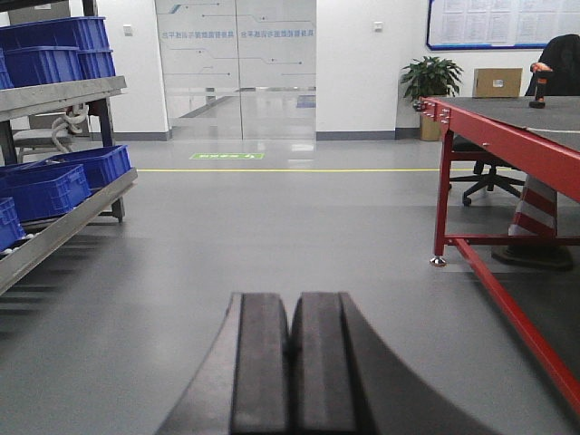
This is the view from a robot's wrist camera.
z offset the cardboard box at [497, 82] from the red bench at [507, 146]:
0.92 m
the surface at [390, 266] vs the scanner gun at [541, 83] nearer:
The scanner gun at [541, 83]
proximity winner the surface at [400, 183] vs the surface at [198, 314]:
The surface at [198, 314]
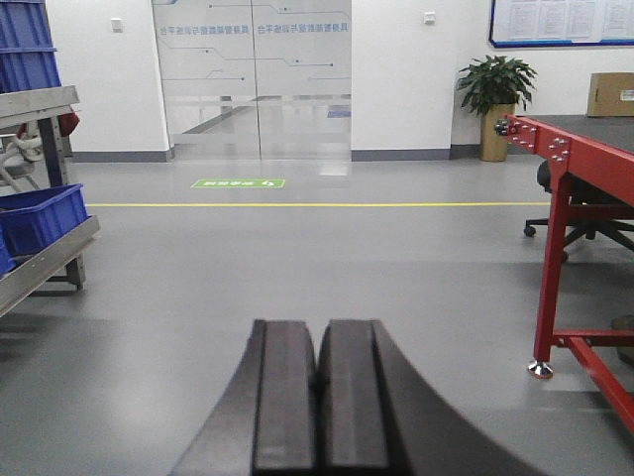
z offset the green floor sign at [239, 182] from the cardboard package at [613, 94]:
2.38 m
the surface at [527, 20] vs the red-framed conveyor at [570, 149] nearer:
The red-framed conveyor at [570, 149]
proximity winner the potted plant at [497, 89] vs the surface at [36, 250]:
The surface at [36, 250]
